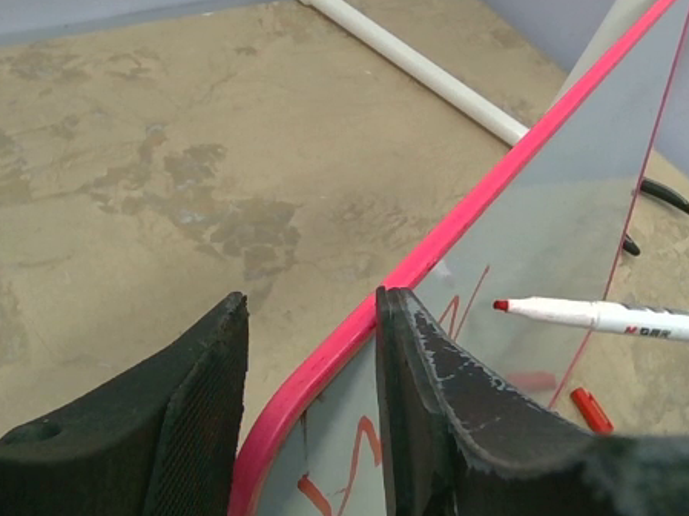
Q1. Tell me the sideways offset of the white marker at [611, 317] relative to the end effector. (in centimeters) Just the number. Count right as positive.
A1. 9

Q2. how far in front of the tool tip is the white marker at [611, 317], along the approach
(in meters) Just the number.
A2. 0.03

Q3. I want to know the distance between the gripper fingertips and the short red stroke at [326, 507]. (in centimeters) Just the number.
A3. 6

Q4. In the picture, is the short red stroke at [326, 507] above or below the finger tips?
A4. below

